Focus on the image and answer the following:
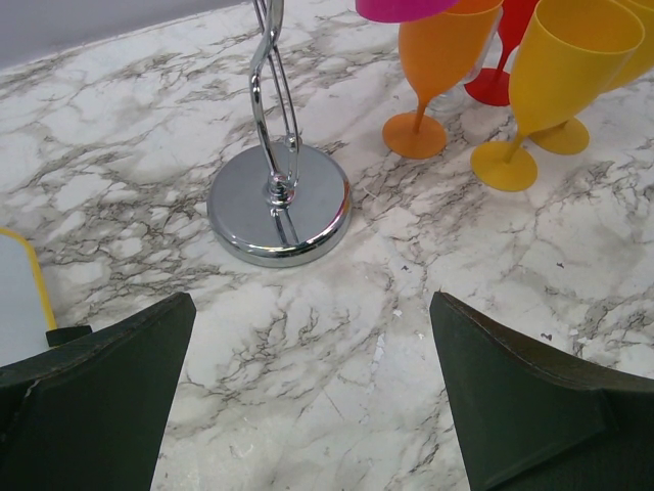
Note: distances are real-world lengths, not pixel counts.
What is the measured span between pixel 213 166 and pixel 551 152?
1.278ft

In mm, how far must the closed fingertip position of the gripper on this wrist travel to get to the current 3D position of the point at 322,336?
206

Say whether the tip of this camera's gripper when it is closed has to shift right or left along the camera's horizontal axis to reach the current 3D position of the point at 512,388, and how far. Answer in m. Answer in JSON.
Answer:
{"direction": "right", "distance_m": 0.046}

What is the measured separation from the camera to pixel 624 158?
463mm

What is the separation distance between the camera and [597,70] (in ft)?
0.976

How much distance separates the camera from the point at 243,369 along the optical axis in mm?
332

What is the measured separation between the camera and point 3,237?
342 mm

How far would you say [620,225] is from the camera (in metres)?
0.415

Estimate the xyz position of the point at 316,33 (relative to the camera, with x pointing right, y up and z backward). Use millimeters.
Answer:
(-20, 314, -575)

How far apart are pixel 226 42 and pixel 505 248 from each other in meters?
0.461

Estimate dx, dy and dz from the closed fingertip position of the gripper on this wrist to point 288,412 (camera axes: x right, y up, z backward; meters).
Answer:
(-0.026, -0.109, -0.167)

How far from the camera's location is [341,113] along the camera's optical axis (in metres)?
0.490

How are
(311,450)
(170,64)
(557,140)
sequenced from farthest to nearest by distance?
(170,64)
(557,140)
(311,450)

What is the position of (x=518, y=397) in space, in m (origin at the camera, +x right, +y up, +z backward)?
(0.039, -0.030, -0.082)

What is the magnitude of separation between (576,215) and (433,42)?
238 mm

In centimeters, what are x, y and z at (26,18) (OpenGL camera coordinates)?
(-38.9, 29.5, -50.7)

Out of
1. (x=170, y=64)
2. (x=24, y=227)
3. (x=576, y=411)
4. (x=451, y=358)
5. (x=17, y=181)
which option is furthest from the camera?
(x=170, y=64)

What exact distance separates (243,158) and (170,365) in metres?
0.325

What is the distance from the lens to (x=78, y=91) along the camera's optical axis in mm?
501

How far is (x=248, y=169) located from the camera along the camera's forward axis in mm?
413

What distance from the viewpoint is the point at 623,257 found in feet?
1.296

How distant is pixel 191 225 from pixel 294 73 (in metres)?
0.261

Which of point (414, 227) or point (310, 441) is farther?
point (414, 227)

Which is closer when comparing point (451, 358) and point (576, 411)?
point (576, 411)

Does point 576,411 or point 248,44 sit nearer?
point 576,411

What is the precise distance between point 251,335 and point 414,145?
27.9 cm

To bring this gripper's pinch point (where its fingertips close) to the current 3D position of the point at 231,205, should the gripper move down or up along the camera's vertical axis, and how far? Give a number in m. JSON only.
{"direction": "up", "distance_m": 0.063}
